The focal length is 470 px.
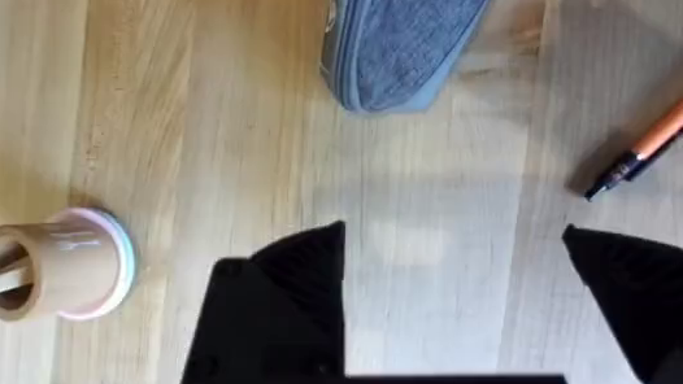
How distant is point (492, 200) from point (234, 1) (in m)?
0.220

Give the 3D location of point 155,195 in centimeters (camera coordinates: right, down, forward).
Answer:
(-13.5, 0.3, 34.4)

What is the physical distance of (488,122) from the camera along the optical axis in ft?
0.940

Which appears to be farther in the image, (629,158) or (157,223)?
(157,223)

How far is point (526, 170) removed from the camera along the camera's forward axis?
0.917ft

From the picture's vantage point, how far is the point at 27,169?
14.71 inches

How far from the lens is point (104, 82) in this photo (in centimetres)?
35.8

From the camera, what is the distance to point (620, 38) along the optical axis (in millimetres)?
271

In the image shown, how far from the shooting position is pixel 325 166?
1.023 feet

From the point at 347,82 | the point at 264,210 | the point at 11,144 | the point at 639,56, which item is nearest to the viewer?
the point at 347,82

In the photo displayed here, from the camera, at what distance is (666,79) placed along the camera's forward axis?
0.263 metres

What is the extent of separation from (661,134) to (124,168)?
34.6cm

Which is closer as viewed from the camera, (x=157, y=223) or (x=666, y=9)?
(x=666, y=9)

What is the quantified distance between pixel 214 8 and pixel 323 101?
10.6 cm

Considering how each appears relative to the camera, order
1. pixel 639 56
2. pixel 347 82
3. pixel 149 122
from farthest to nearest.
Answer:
pixel 149 122
pixel 639 56
pixel 347 82

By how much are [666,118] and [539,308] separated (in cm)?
12.5

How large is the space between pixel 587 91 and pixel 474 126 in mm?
65

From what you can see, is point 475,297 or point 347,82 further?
point 475,297

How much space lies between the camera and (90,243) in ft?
1.037

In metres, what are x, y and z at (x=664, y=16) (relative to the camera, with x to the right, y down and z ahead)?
(0.180, -0.098, 0.266)

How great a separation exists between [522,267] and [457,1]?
6.06 inches

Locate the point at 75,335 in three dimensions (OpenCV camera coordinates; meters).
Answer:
(-0.201, 0.109, 0.356)

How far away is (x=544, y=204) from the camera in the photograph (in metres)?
0.276
